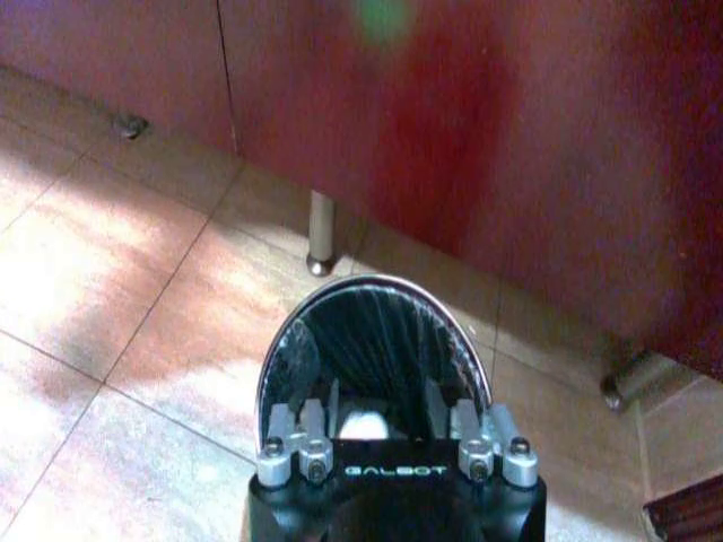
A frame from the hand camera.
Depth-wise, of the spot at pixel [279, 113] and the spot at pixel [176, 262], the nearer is the spot at pixel [279, 113].
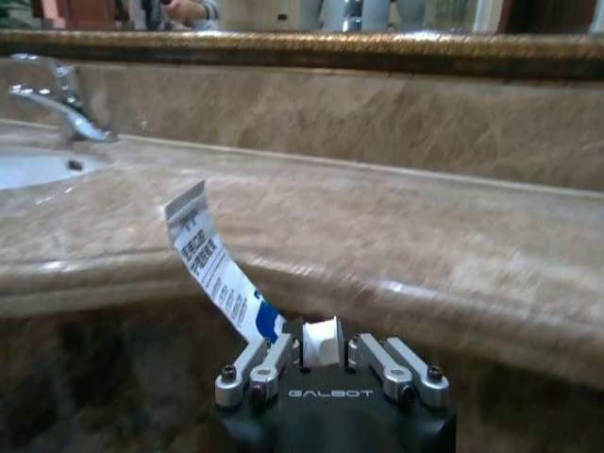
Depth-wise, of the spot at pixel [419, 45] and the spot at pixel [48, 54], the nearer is the spot at pixel [419, 45].
